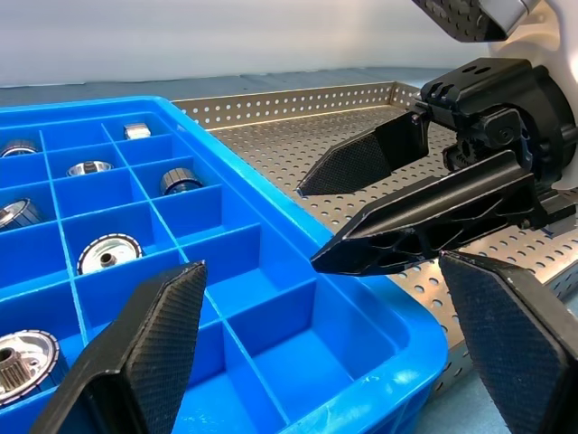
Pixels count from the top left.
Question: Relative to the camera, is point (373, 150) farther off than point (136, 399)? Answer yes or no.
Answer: Yes.

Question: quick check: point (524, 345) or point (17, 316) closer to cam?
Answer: Point (524, 345).

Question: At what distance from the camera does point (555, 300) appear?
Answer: 0.070 metres.

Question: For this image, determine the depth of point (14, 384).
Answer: 0.138 metres.

